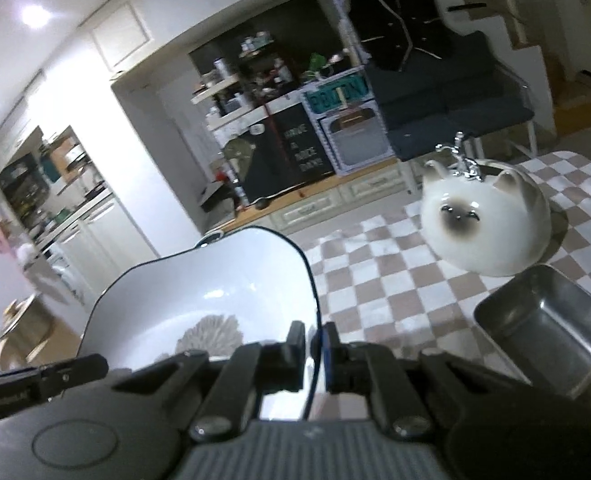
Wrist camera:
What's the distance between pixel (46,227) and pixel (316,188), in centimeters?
266.8
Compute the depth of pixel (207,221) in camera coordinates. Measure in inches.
94.9
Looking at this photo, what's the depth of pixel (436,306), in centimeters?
35.5
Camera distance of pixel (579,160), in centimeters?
40.7
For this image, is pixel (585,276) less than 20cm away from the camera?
no
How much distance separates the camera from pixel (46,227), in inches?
105.0
